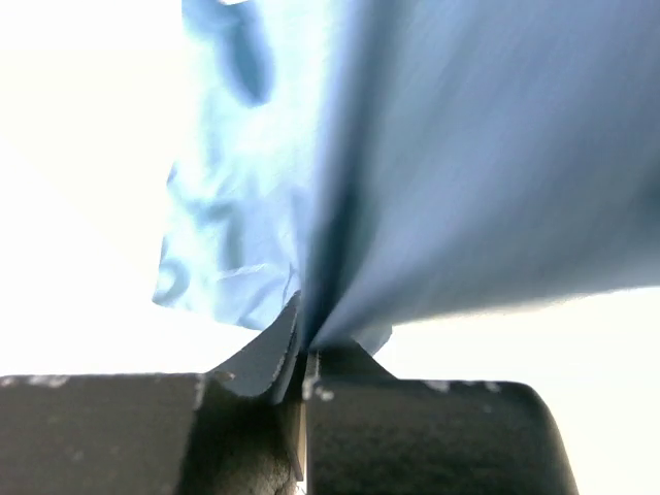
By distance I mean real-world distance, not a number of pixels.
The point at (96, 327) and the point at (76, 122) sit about 0.166 meters from each other.
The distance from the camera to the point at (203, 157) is 0.252 meters.
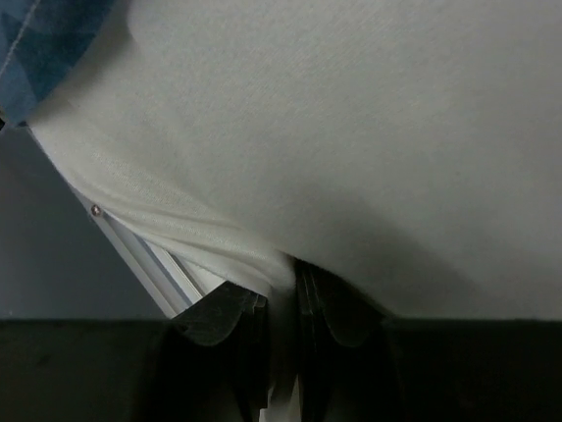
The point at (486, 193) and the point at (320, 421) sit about 0.074 meters from each other.
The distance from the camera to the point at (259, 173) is 0.116 meters.
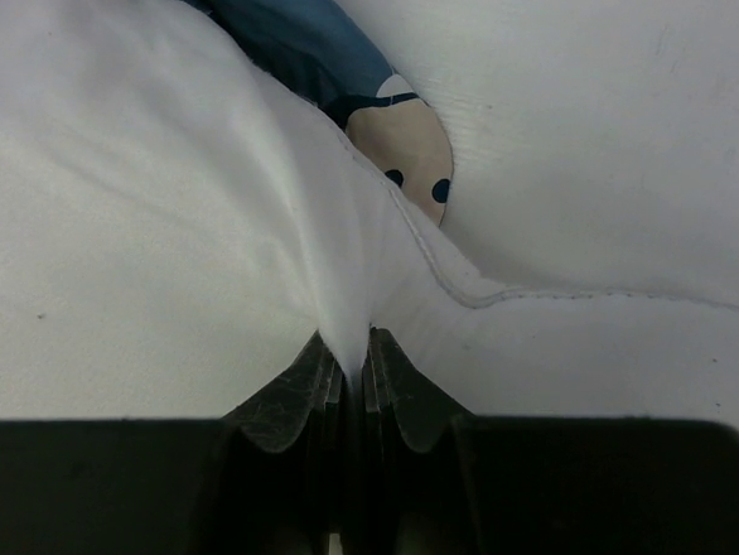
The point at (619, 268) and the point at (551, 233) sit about 0.037 meters from each other.
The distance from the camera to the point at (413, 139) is 0.237 meters.
